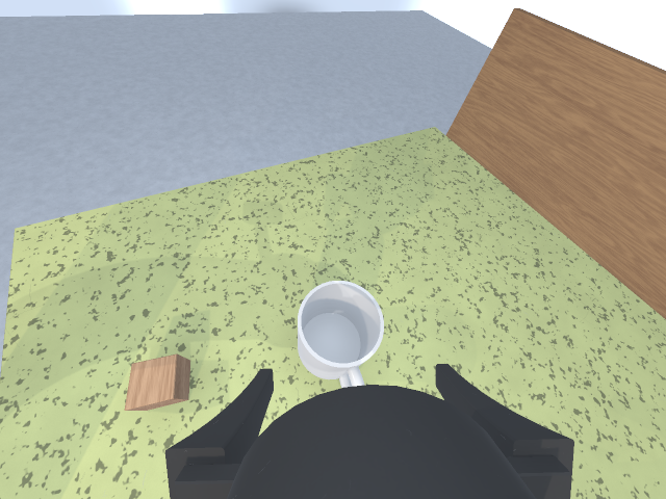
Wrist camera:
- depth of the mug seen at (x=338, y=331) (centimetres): 28
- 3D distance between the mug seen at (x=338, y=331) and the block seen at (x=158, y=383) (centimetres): 17
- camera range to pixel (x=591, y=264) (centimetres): 39
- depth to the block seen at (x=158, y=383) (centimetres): 21
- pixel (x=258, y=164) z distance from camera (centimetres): 178
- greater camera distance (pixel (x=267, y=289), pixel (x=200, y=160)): pixel (x=200, y=160)
